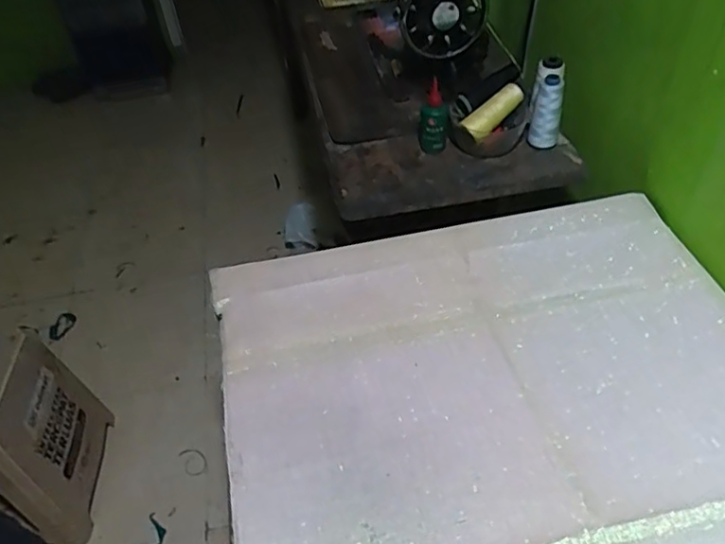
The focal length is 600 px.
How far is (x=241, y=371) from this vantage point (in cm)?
70.0

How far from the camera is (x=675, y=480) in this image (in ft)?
1.881

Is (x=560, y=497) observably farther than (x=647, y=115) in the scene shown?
No

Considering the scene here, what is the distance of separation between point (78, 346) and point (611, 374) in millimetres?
1513

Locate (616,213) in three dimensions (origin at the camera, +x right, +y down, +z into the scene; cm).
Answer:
(35.3, -8.2, 83.5)

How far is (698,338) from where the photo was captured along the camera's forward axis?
2.261 ft

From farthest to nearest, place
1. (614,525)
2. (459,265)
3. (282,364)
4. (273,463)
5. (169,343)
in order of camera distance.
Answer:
(169,343)
(459,265)
(282,364)
(273,463)
(614,525)

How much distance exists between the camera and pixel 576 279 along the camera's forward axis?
756 millimetres

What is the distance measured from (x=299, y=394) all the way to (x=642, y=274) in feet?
1.483

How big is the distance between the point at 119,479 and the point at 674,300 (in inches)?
49.56

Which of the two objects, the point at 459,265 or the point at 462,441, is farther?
the point at 459,265

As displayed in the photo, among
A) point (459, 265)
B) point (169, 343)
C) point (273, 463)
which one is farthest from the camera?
point (169, 343)

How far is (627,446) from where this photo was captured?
60.3 cm

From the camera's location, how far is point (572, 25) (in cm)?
100.1

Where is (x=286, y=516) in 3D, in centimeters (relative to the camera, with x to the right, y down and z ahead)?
(-7.2, 23.2, 57.0)

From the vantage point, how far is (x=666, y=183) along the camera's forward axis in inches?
32.51

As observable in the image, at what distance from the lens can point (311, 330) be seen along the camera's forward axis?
2.371 ft

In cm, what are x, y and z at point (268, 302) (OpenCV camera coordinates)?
(-12.0, 3.9, 76.6)

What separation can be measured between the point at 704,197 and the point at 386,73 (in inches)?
24.71

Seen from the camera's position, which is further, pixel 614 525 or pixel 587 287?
pixel 587 287

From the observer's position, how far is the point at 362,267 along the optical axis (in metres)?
0.794

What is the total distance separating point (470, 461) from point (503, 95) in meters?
0.597

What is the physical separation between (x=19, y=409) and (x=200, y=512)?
0.443 meters
